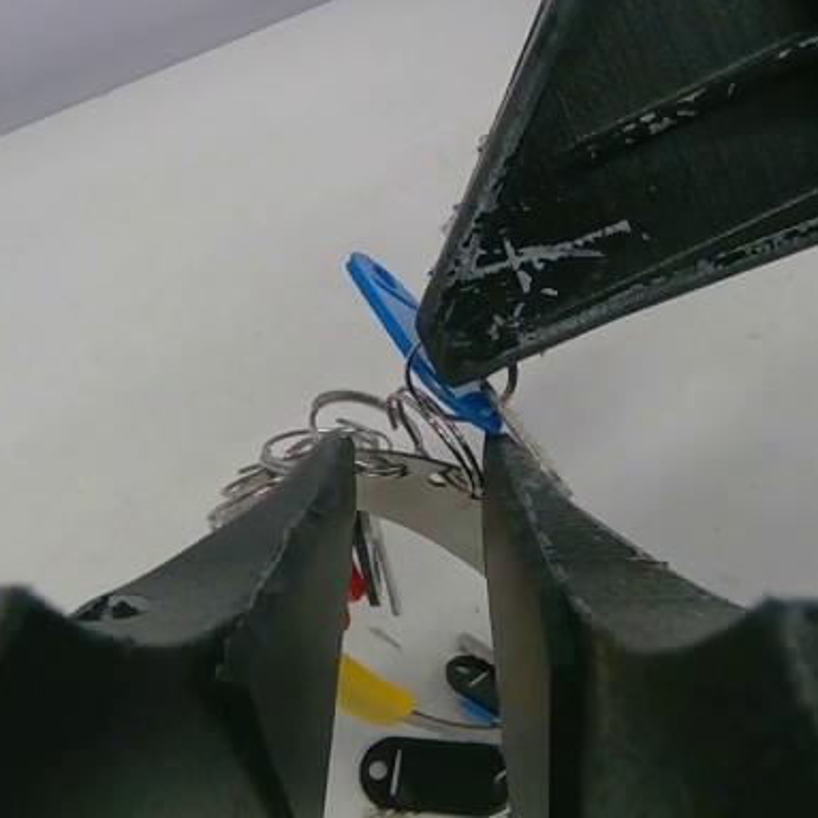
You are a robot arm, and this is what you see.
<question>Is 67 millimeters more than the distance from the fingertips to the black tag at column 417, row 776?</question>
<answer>no</answer>
